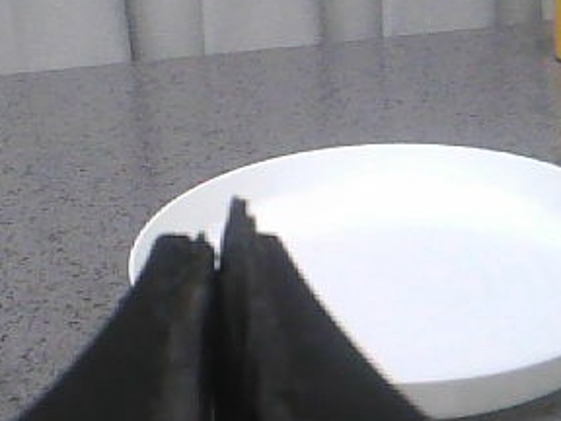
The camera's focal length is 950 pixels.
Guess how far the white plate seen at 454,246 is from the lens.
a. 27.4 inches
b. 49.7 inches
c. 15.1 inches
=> c
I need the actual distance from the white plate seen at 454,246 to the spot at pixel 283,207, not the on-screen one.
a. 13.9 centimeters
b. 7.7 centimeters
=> b
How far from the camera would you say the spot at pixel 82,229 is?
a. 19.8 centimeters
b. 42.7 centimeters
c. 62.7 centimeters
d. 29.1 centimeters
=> b
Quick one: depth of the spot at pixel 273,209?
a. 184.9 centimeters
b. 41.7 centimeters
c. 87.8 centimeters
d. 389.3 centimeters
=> b
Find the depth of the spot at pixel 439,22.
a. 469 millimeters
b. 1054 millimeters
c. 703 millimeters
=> c
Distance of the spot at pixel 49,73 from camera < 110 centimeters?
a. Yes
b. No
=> a
